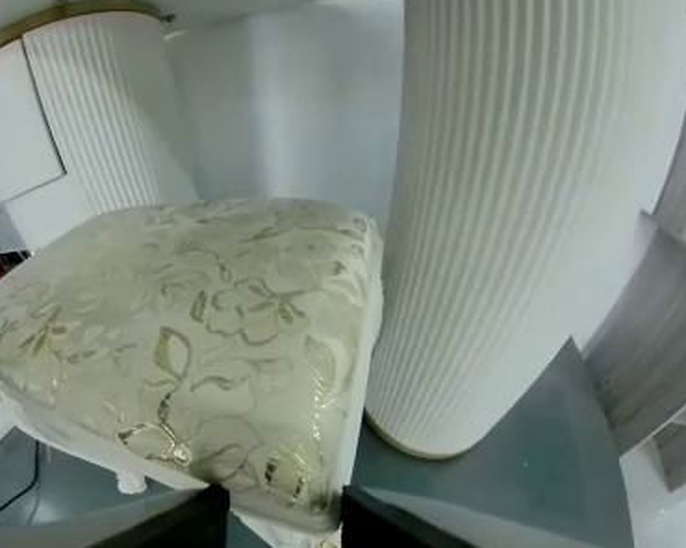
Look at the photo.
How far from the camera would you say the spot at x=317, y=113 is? It's roughly 24.5 inches from the lens.
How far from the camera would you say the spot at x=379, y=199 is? It's roughly 27.6 inches from the lens.
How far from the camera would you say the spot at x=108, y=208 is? It's roughly 14.3 inches from the lens.
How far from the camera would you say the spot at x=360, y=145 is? It's roughly 25.5 inches from the lens.
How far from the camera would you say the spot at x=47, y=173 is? It's roughly 11.1 inches from the lens.
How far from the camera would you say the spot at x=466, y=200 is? It's roughly 8.8 inches from the lens.
